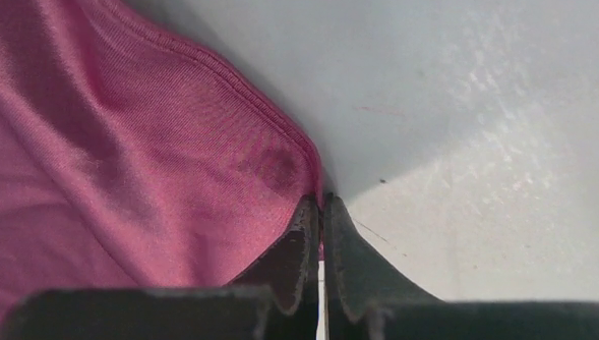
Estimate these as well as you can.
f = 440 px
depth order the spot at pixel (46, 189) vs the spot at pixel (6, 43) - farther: the spot at pixel (46, 189)
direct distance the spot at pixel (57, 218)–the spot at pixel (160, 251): 1.8 in
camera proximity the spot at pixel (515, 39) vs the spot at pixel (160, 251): the spot at pixel (515, 39)
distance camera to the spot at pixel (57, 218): 7.4 in
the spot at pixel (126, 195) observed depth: 6.4 in
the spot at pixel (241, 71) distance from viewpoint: 4.9 in
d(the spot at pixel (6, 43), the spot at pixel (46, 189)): 2.6 in
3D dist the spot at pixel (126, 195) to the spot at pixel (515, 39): 5.4 in
